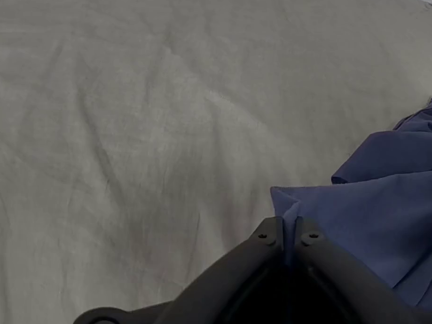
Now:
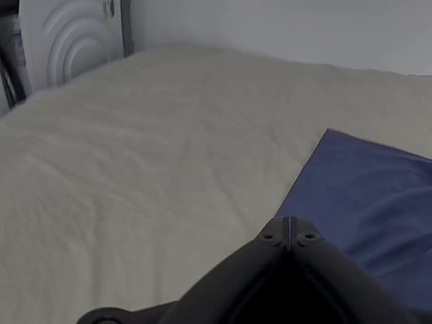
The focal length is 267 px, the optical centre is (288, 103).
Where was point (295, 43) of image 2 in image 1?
out of view
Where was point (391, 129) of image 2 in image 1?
[331, 36]
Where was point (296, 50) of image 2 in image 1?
out of view
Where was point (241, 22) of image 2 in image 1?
out of view
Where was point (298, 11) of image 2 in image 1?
out of view
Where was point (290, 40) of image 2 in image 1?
out of view
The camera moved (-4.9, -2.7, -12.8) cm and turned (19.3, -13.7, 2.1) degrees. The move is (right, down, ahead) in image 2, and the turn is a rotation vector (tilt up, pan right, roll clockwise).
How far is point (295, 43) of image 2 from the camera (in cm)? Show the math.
In image 1: out of view, so can't triangulate
Estimated depth ≈ 115.8 cm
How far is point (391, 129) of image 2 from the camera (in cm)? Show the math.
In image 1: (331, 36)
Lens distortion: too large to triangulate
Estimated depth ≈ 58.7 cm
